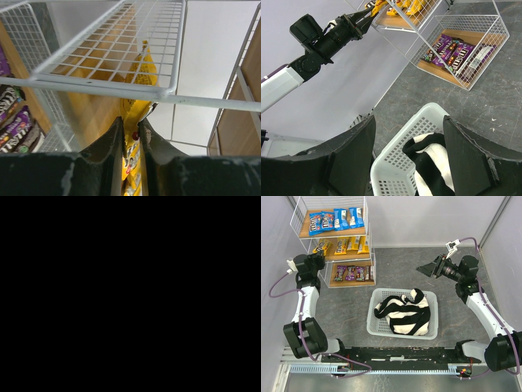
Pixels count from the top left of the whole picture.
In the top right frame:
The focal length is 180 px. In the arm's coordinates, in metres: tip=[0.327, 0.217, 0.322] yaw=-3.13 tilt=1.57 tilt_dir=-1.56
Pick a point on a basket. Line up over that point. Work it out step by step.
Basket: pixel (401, 164)
Where the gripper would land: (514, 186)
Offset right in the picture ≈ -0.261 m
Offset up in the picture ≈ 0.089 m
Picture right, in the arm's axes = (cos(yaw), sin(yaw)) = (cos(-3.13), sin(-3.13)) = (-1.000, -0.012)
Picture up, in the arm's axes = (-sin(yaw), cos(yaw)) = (0.012, -1.000)
Move = offset right · picture right + offset up · picture up = -0.261 · (-1.000, -0.012) + 0.089 · (0.012, -1.000) = (0.262, -0.086) m
Goal = tip + move = (0.327, 0.217) + (0.262, -0.086) = (0.589, 0.131) m
Length of the move = √(0.262² + (-0.086)²) = 0.276 m
Already lined up (within 0.02 m)? 0.276 ≥ 0.02, so no
